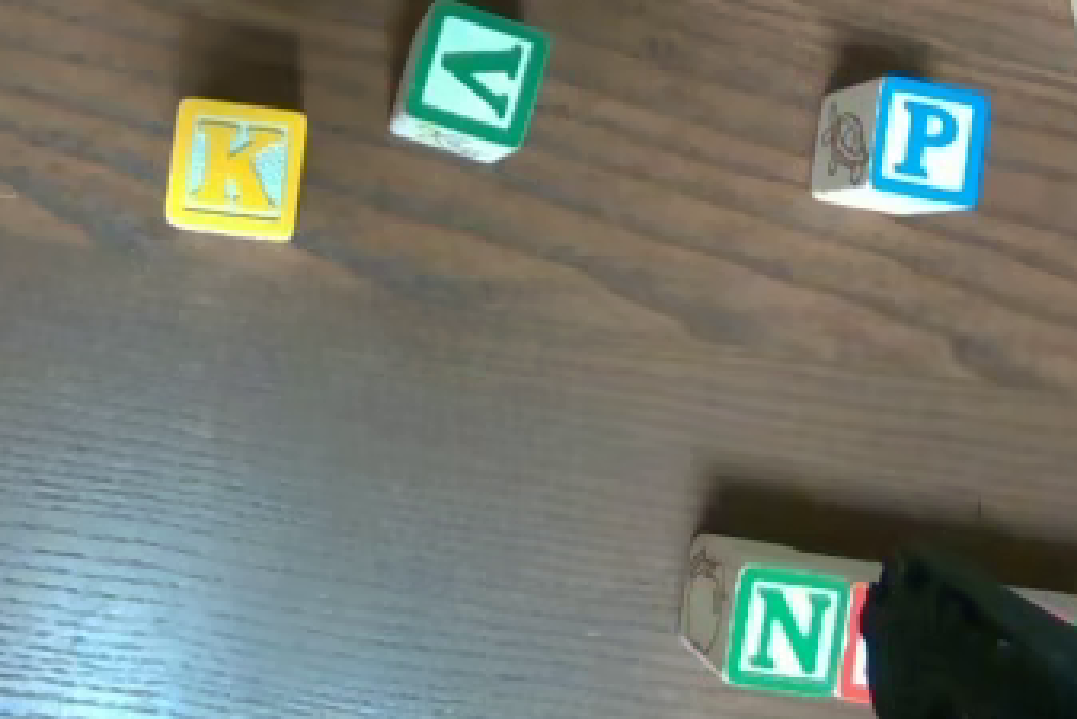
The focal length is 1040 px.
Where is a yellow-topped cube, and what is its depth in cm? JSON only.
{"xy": [238, 145], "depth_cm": 24.4}
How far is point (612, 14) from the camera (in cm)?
28.7
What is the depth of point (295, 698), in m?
0.270
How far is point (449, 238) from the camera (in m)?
0.279
